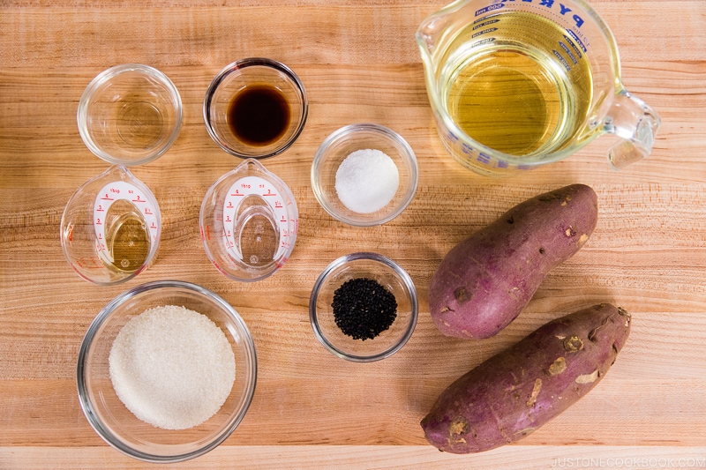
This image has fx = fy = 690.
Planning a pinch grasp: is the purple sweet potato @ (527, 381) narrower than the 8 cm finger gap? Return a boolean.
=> True
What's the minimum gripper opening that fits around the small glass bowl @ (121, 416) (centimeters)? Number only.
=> 12.3
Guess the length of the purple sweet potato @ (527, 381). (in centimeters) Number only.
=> 15.4
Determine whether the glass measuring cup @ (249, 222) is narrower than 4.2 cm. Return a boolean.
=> False
